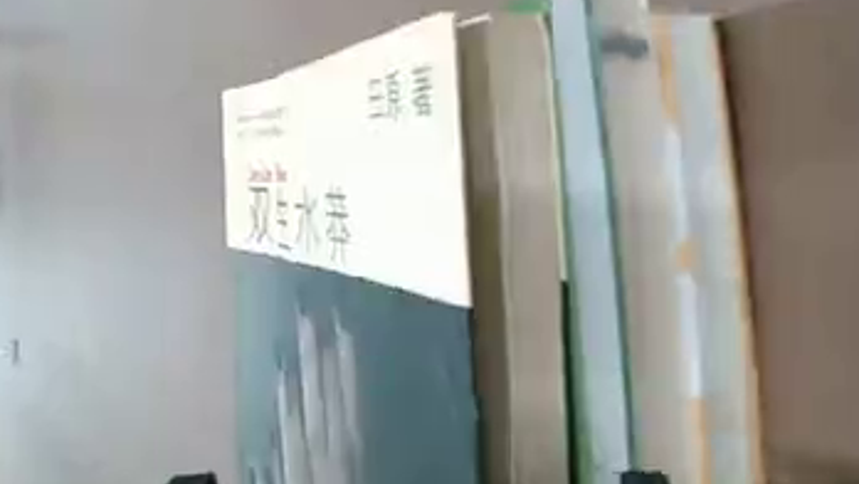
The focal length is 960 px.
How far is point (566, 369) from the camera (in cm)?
16.9
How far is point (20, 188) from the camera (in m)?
1.177
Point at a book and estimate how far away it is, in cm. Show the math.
Pixel: (504, 48)
Edges: (478, 384), (567, 380)
Size in the image = sqrt((567 - 478)**2 + (384 - 380)**2) = 89 px
Real size ~ 1.6 cm
Depth = focal length * real size / size in the image = 960 * 1.6 / 89 = 17.3 cm
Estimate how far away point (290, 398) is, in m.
0.258
